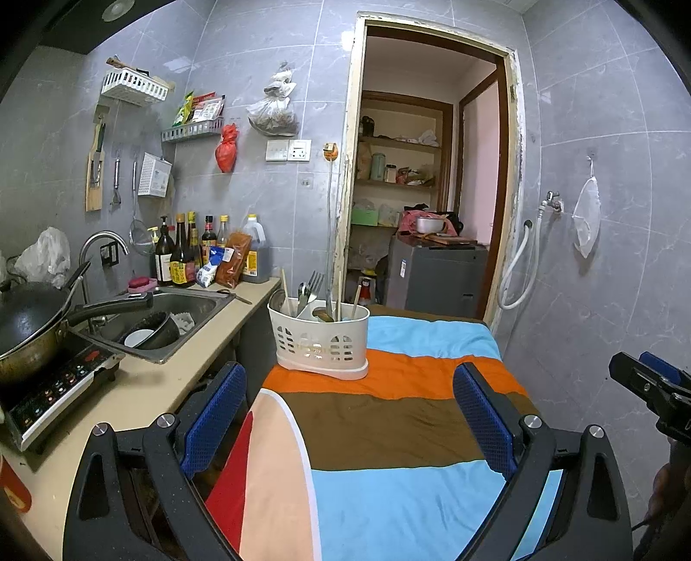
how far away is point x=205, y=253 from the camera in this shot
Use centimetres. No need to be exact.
93 cm
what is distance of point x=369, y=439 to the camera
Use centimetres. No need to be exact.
34 cm
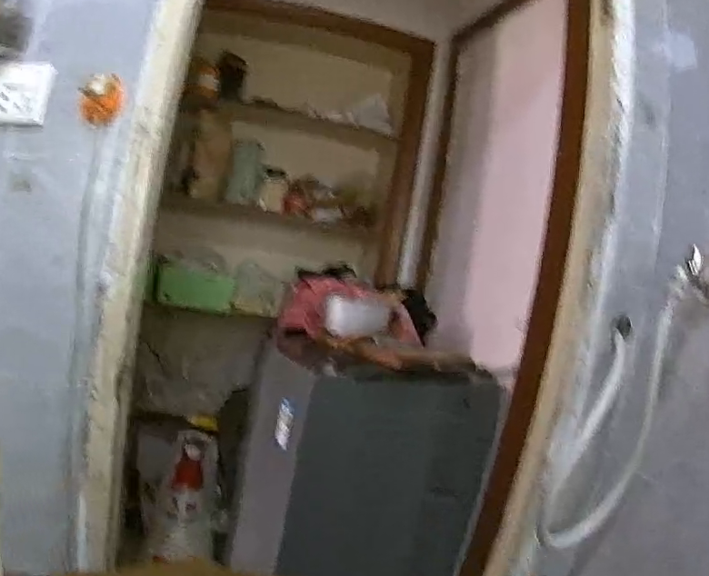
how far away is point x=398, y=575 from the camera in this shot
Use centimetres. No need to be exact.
123 cm
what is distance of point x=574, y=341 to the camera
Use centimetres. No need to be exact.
88 cm
